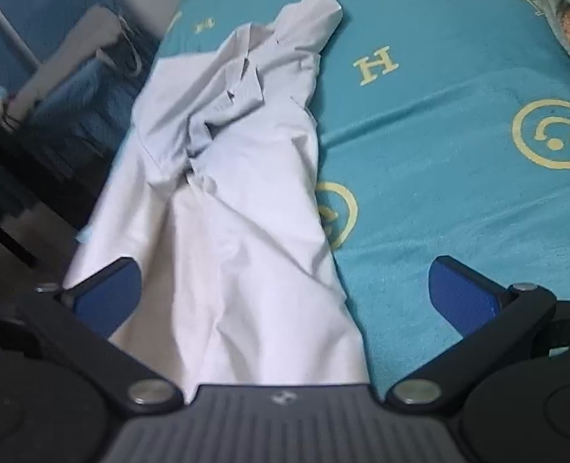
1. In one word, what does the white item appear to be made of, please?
Fabric
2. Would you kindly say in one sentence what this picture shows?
A gripper with two dark fingers and blue pads is in front of a crumpled white cloth lying on a teal surface with yellow markings.
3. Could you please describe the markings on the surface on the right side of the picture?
It has yellow markings, including a letter H and curved, rounded shapes.
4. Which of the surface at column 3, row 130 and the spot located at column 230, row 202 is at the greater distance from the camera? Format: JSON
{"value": "surface at column 3, row 130"}
